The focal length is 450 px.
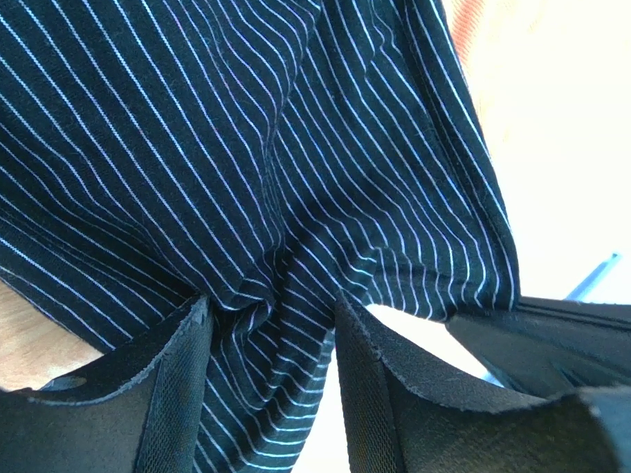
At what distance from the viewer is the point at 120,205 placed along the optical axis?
11.1cm

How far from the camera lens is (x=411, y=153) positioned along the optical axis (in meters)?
0.169

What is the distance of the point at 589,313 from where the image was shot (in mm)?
148

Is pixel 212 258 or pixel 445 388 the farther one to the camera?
pixel 212 258

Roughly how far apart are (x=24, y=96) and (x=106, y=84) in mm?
18

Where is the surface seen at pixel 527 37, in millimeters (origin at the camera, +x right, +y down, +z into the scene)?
(116, -109, 259)

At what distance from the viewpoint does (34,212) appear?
104 millimetres

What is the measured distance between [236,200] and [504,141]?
20.2 centimetres

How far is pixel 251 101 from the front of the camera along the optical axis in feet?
0.415

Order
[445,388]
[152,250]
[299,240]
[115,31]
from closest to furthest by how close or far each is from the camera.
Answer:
1. [445,388]
2. [115,31]
3. [152,250]
4. [299,240]

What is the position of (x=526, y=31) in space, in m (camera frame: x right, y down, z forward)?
(0.114, -0.111, 0.255)

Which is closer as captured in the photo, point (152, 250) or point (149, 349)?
point (149, 349)

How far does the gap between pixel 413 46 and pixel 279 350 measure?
4.51 inches

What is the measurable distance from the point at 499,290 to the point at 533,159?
0.185 m

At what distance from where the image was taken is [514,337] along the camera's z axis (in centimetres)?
15.2

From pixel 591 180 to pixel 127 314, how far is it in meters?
0.439

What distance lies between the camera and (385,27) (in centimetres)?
15.5

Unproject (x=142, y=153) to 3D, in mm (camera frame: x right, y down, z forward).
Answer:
(-44, -21, 110)

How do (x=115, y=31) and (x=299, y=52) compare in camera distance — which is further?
(x=299, y=52)

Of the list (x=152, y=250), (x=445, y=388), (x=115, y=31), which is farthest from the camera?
(x=152, y=250)

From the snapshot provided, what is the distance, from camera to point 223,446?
14.8cm

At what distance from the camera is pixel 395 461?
0.246 ft

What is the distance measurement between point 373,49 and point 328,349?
10.3 centimetres
